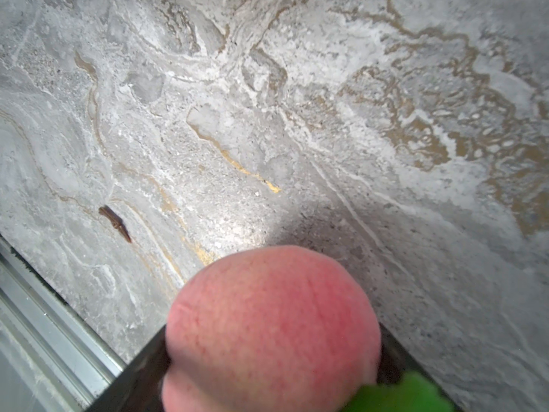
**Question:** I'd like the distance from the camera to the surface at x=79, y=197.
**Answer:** Somewhere near 18.6 cm.

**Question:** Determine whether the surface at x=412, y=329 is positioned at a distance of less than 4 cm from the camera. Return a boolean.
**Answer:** False

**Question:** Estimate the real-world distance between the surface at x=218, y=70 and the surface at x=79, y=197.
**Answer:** Best guess: 14.1 cm.

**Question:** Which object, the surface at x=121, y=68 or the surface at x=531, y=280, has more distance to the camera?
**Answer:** That would be the surface at x=121, y=68.

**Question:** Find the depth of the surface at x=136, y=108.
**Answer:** 15.7 cm.

